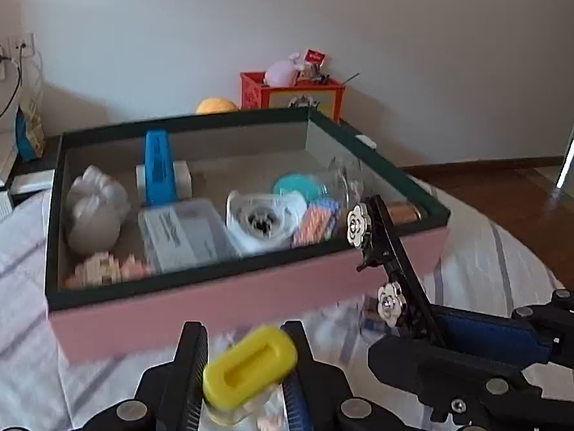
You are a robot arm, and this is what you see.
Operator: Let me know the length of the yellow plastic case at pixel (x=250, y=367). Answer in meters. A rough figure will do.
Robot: 0.03
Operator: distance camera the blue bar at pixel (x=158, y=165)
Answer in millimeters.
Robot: 342
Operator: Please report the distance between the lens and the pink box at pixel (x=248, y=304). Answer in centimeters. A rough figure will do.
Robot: 24
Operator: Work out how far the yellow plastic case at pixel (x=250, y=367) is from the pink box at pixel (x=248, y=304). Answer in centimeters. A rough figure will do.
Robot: 14
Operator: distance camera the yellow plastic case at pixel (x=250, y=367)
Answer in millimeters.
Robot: 98
